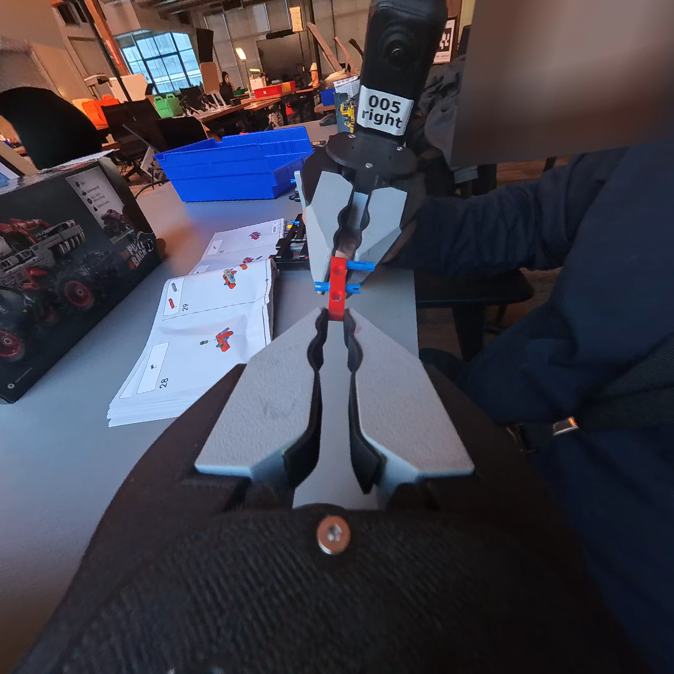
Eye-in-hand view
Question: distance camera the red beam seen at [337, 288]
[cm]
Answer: 15 centimeters

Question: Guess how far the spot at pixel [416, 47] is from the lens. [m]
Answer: 0.17 meters

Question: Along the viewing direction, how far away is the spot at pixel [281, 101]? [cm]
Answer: 407 centimeters

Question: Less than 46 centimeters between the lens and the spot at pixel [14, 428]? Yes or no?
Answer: yes

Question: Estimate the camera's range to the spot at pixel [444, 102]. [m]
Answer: 1.02 meters

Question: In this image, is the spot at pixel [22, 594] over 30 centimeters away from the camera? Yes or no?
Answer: no

